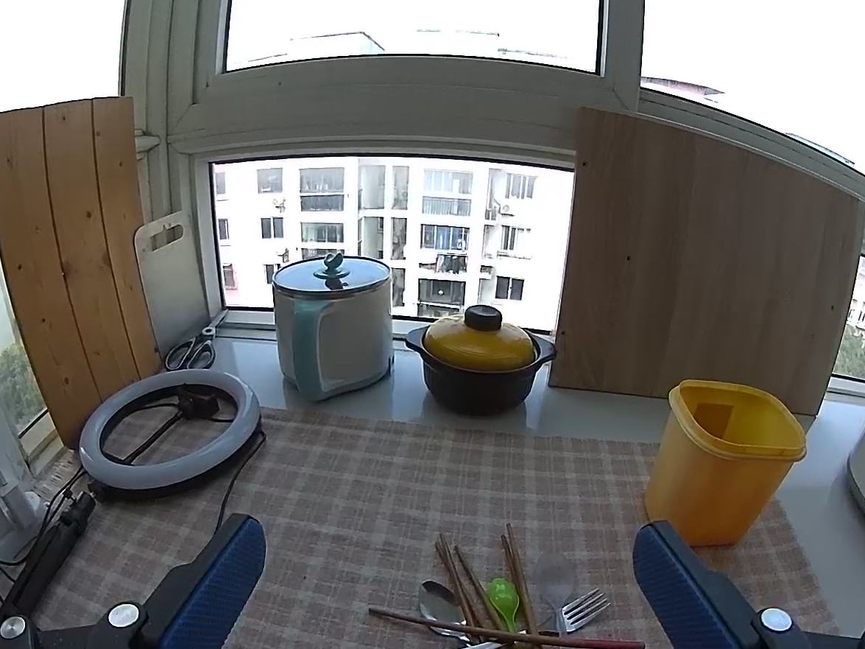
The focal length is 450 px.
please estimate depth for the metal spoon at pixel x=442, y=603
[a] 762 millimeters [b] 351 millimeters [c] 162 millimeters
b
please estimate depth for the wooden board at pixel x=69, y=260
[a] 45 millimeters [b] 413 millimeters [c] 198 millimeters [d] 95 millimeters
b
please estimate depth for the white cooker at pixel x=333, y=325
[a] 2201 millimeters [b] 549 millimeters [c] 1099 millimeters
b
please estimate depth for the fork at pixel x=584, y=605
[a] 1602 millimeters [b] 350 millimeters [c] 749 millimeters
b
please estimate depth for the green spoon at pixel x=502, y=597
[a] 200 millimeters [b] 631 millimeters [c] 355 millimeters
c
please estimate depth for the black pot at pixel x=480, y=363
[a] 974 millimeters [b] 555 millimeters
b
